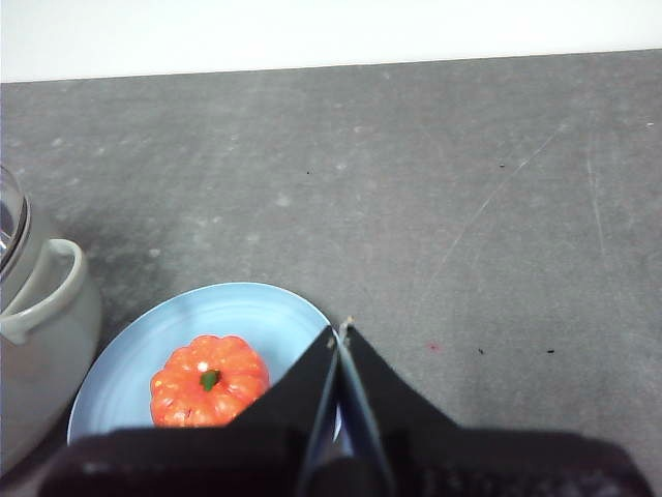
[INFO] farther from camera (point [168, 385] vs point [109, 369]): point [109, 369]
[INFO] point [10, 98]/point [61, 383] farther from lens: point [10, 98]
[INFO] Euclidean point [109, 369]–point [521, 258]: 14.2 in
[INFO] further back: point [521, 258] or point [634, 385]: point [521, 258]
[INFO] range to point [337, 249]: 18.0 in
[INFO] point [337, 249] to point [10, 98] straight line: 25.3 in
